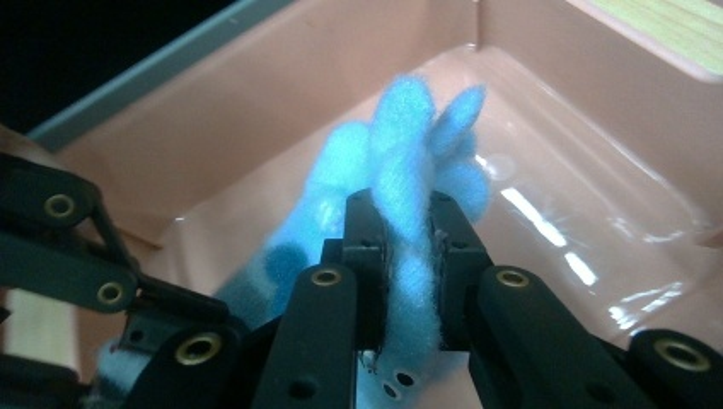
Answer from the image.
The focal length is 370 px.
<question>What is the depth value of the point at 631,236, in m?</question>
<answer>0.159m.</answer>
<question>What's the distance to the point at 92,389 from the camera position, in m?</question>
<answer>0.093m.</answer>
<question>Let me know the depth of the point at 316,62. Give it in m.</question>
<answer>0.196m.</answer>
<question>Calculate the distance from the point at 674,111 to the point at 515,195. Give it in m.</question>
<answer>0.067m.</answer>
